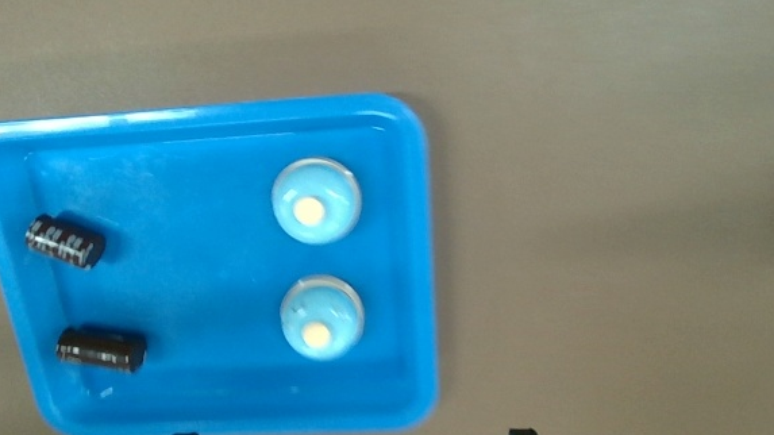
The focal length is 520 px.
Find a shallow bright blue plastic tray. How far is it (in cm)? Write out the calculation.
Pixel: (422, 262)
Endpoints: (1, 286), (432, 259)
Apparent size = √((432 − 1)² + (286 − 259)²) = 432 px
Actual size ≈ 33.3 cm
Depth = focal length × actual size / apparent size = 520 × 33.3 / 432 = 40.1 cm
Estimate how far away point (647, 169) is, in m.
0.388
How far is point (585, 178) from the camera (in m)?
0.392
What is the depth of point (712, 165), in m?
0.386
